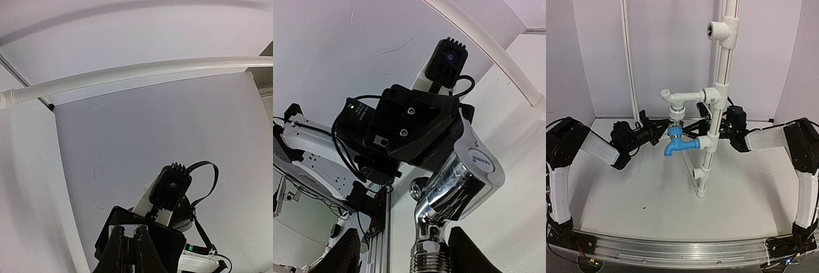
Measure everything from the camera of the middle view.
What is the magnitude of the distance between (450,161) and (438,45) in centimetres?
16.1

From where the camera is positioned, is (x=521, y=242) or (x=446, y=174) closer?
(x=446, y=174)

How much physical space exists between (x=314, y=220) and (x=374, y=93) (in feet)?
4.820

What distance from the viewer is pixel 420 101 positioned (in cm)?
16.4

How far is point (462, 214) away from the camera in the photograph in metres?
0.085

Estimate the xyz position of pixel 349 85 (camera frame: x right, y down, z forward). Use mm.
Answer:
(-199, -169, 616)

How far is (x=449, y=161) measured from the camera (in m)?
0.082

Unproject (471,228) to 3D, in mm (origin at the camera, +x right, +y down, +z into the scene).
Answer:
(110, 161, 308)

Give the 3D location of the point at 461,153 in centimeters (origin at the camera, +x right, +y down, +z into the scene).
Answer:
(2.1, 0.7, 8.0)

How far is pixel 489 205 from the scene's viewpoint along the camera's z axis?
12.11 inches

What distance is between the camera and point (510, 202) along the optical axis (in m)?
0.275

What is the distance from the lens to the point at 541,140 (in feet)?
0.933

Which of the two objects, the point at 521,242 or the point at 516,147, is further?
the point at 516,147

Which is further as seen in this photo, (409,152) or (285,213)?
(285,213)

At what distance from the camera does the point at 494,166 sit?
84 millimetres

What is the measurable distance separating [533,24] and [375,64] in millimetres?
545

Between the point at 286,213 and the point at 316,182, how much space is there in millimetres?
1080

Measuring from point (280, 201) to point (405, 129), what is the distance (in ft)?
2.774

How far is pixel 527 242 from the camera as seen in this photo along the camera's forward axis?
208mm

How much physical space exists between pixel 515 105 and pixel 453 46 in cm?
27.2

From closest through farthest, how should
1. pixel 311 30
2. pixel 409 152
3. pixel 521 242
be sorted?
pixel 409 152 < pixel 521 242 < pixel 311 30

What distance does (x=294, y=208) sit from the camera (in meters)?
1.455

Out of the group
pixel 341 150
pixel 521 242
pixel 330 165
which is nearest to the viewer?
pixel 521 242
